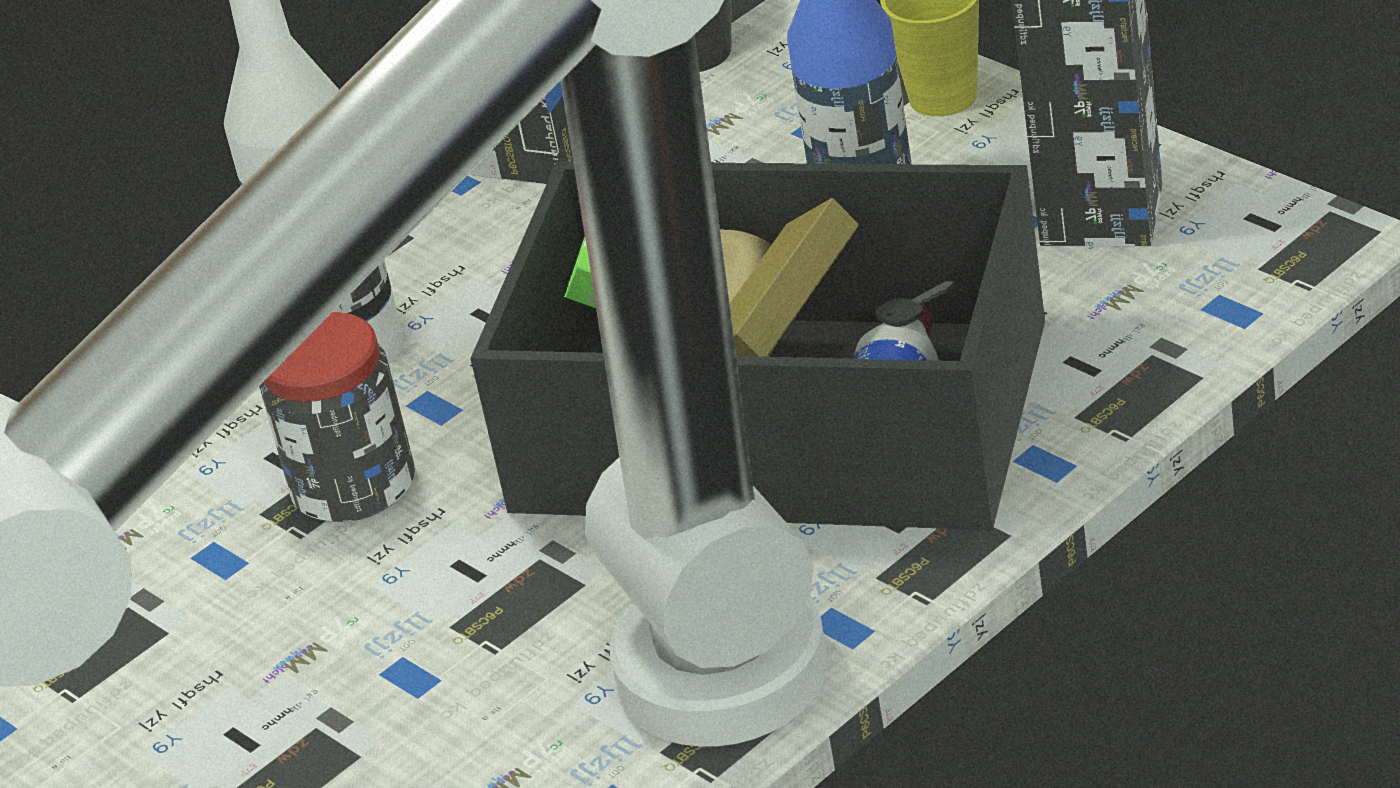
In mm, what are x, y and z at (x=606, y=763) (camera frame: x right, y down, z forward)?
(-52, 206, 2046)

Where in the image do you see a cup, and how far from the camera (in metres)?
(937,52), 2.456 metres

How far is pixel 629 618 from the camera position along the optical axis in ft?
6.842

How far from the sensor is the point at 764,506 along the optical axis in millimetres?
2003

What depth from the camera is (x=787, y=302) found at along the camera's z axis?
2184 mm

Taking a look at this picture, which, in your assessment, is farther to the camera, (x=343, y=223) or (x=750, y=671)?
(x=750, y=671)

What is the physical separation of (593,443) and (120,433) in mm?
597

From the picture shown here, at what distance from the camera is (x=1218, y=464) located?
3228mm

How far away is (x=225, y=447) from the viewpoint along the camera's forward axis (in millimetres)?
2326

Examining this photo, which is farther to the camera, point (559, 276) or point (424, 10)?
point (559, 276)

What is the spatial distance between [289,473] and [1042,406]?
18.13 inches

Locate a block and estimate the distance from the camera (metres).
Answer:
[788,277], 2.190 metres

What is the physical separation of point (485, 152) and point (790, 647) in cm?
43.2

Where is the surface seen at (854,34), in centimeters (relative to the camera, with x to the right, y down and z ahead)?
(9.7, -22.5, 229.5)

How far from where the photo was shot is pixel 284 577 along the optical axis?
2216 mm

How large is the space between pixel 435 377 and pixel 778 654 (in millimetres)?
406

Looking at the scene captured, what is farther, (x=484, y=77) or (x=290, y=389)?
(x=290, y=389)

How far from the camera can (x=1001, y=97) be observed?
2.504 metres

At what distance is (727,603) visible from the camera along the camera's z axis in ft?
6.527
